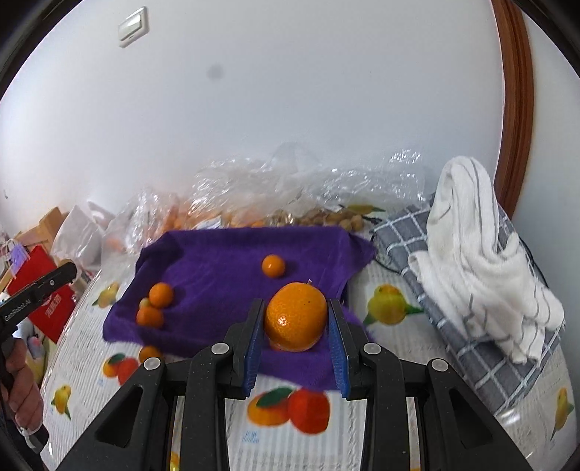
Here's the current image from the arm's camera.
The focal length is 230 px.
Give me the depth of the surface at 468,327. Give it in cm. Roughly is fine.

17 cm.

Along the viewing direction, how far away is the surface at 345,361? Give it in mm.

68 mm.

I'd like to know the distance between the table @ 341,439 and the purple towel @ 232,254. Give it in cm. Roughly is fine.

31 cm.

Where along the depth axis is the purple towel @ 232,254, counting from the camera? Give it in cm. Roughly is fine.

37 cm.

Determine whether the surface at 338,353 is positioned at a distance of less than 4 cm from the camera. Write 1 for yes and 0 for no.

0

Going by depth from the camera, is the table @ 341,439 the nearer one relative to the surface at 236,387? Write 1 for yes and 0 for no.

0

